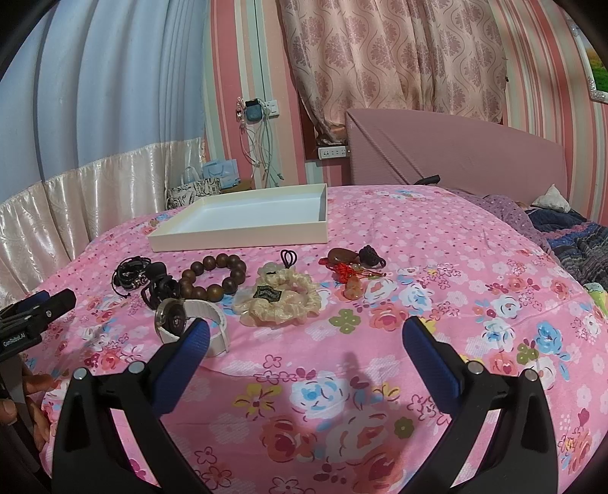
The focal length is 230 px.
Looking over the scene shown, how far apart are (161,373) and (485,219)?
1.646 feet

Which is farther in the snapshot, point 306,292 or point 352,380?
point 306,292

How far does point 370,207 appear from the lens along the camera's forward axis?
439mm

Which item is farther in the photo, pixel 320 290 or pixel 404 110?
pixel 404 110

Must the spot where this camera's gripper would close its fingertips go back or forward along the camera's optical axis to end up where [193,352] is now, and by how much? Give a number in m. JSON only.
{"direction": "back", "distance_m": 0.044}

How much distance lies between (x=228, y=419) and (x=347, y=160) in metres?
1.262

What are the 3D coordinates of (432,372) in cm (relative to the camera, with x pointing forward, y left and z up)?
(7.2, -5.0, -4.8)

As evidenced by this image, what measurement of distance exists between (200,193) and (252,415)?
905 millimetres

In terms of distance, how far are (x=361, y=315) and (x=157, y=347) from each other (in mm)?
197

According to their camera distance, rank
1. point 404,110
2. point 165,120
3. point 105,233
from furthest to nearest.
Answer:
point 404,110 → point 165,120 → point 105,233

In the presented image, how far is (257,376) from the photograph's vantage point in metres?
0.156

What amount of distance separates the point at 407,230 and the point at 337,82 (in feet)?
3.380

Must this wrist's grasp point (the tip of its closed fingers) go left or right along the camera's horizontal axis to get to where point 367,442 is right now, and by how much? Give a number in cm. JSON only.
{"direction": "right", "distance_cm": 3.7}

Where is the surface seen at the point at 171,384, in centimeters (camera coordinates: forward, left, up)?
(6.4, 4.8, -4.9)

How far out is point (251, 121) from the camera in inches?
43.38

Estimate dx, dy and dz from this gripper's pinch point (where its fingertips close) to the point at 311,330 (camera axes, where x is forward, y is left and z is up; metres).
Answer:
(0.064, -0.005, -0.033)

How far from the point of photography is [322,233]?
33.5 centimetres

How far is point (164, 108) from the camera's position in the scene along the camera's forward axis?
0.672m

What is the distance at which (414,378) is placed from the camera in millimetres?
135

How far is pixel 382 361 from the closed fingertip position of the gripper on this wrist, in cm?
7.9

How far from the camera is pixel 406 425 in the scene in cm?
10.6

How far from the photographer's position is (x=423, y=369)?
8.0cm

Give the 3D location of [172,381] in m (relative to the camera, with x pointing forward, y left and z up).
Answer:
(0.065, 0.048, -0.048)

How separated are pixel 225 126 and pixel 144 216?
75.1cm

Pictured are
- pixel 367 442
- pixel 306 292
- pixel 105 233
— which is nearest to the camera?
pixel 367 442

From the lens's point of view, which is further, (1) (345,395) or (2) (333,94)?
(2) (333,94)

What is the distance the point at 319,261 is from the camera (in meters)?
0.296
